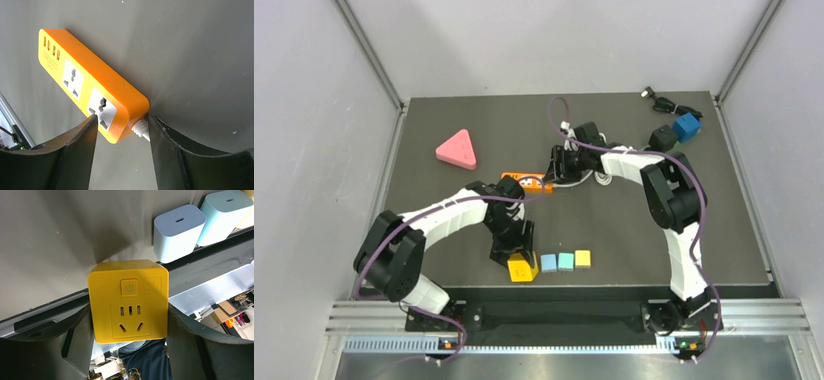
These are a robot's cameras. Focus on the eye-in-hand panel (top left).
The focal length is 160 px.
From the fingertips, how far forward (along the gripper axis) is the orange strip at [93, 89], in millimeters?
16mm
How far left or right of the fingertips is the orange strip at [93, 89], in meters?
0.027m to the left
